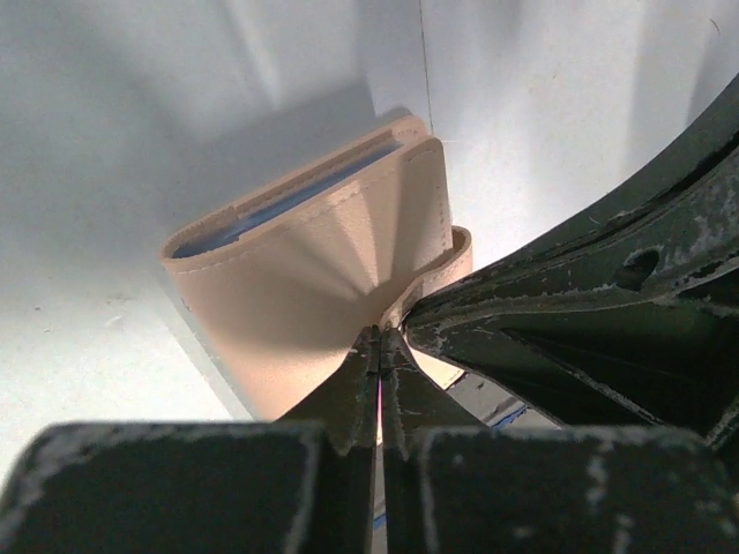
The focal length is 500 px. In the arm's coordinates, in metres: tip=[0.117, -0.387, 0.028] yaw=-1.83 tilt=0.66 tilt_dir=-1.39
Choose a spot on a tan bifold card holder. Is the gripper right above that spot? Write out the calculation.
Tan bifold card holder: pixel (306, 264)
Going straight down, the gripper lands at: (347, 307)
Error right in the image ~ -0.019 m
Error up in the image ~ 0.031 m
Image right, in the arm's axes = (cos(yaw), sin(yaw)) = (cos(-1.83), sin(-1.83)) = (-0.256, -0.967)
Image up, in the arm's axes = (-sin(yaw), cos(yaw)) = (0.967, -0.256)
Move = error right * image right + error up * image up = -0.019 * (-0.256, -0.967) + 0.031 * (0.967, -0.256) = (0.035, 0.010) m
New position = tip + move = (0.117, -0.387) + (0.035, 0.010) = (0.152, -0.377) m
Distance to move = sqrt(0.035**2 + 0.010**2) = 0.036 m
Lined up (within 0.02 m)? 0.036 >= 0.02, so no
